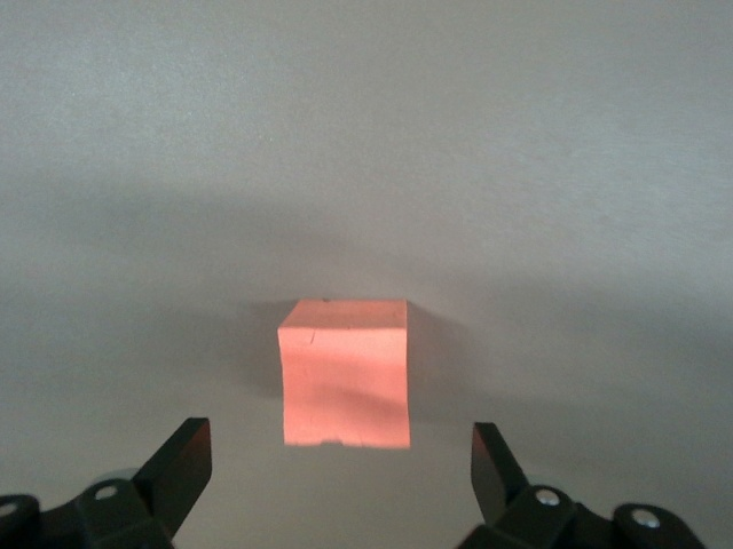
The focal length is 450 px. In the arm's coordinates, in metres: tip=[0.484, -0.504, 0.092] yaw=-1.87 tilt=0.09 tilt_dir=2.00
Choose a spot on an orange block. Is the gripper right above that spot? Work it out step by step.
Orange block: pixel (341, 348)
Spot straight below the gripper: (354, 397)
Offset right in the picture: about -0.005 m
Offset up in the picture: about 0.024 m
Picture right, in the arm's axes = (cos(yaw), sin(yaw)) = (cos(-1.87), sin(-1.87)) = (-0.295, -0.956)
Picture up, in the arm's axes = (-sin(yaw), cos(yaw)) = (0.956, -0.295)
Move = offset right * picture right + offset up * picture up = -0.005 * (-0.295, -0.956) + 0.024 * (0.956, -0.295) = (0.024, -0.002) m
Target = tip + move = (0.484, -0.504) + (0.024, -0.002) = (0.508, -0.506) m
Length of the move = sqrt(0.024^2 + (-0.002)^2) = 0.024 m
Lined up (within 0.02 m)? 0.024 >= 0.02, so no
